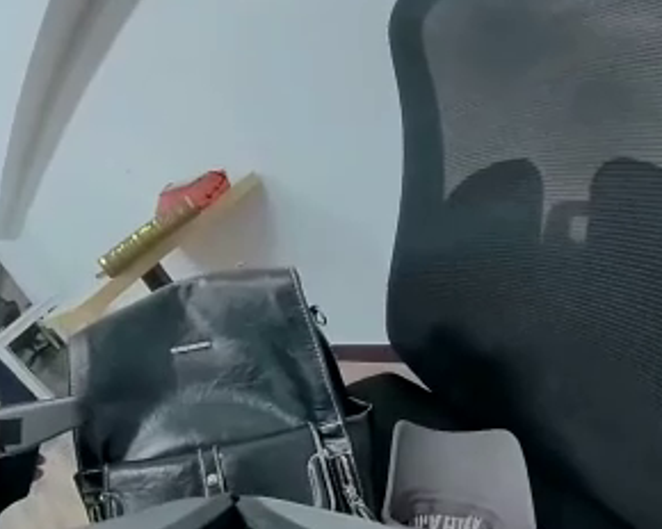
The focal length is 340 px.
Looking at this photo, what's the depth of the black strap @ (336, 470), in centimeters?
23.2 centimeters
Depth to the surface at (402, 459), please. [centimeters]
30.5 centimeters
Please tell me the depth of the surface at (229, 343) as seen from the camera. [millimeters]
279 millimeters
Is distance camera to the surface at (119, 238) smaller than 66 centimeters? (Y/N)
N
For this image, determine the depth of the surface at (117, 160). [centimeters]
112.6 centimeters
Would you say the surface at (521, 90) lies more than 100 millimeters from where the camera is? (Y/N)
Y
